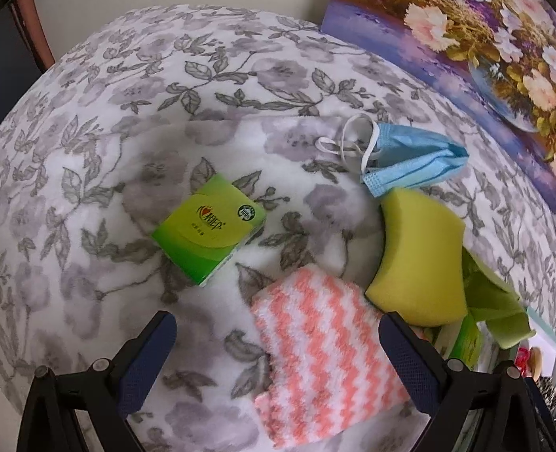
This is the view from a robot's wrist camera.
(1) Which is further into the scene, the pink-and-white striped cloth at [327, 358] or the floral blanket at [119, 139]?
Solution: the floral blanket
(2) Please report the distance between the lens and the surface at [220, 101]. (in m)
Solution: ~0.214 m
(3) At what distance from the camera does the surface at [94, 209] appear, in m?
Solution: ~0.164 m
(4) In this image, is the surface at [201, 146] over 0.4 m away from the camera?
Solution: no
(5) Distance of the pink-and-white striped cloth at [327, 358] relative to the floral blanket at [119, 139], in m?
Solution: ~0.241 m
